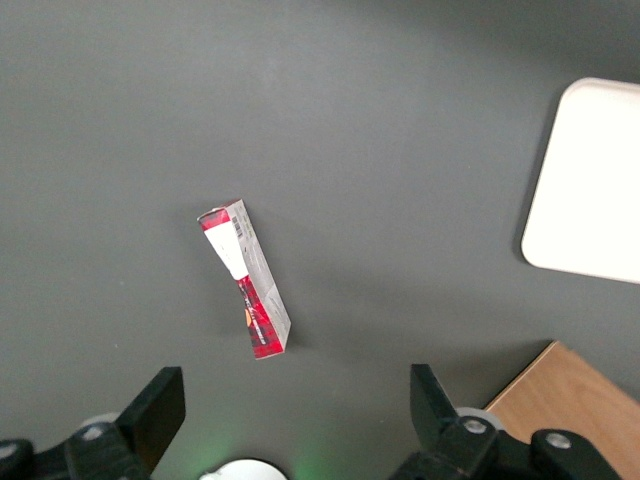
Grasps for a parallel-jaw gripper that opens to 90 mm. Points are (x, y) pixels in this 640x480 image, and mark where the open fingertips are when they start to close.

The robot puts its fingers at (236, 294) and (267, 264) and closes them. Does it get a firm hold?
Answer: Yes

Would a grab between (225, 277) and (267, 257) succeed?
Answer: Yes

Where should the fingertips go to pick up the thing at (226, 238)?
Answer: [[225, 276], [280, 289]]

